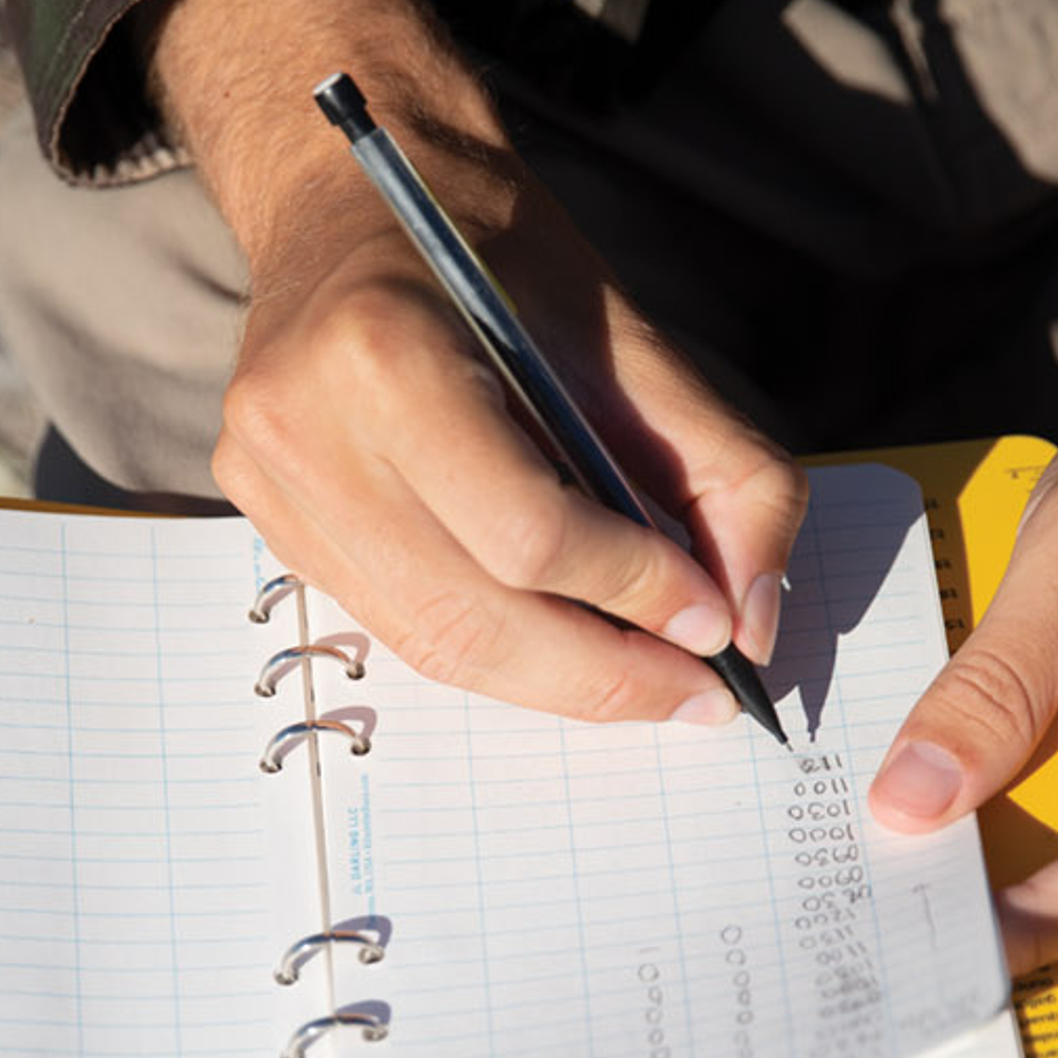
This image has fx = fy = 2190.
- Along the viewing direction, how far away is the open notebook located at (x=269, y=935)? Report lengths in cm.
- approximately 39.7cm
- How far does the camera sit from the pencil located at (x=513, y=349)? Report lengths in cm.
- approximately 37.9cm
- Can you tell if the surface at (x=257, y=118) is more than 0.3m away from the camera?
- yes
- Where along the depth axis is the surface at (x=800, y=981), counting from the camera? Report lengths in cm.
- approximately 37.5cm
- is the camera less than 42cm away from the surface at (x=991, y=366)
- no
